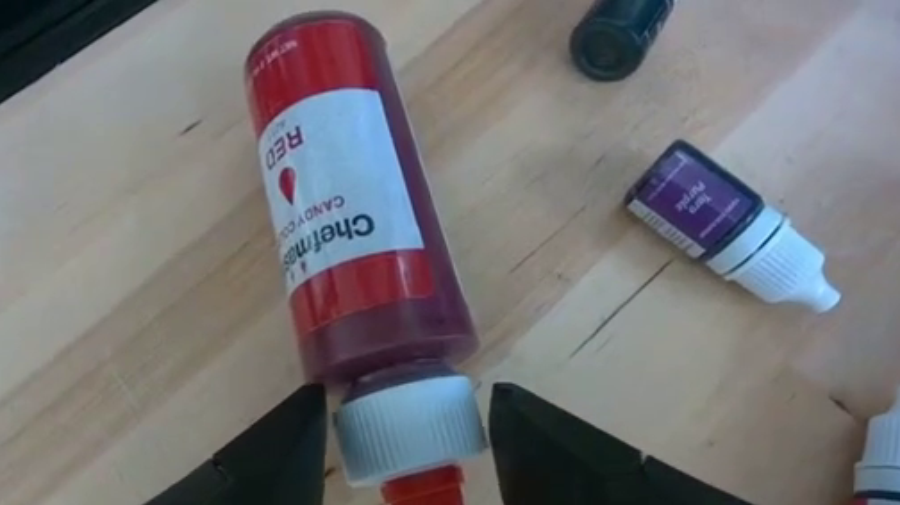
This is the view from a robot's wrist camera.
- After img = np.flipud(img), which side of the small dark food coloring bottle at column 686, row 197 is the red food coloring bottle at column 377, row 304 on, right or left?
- left
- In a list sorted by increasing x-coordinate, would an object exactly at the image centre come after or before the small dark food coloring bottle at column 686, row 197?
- before
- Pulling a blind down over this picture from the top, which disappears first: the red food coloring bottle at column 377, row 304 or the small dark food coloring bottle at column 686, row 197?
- the small dark food coloring bottle
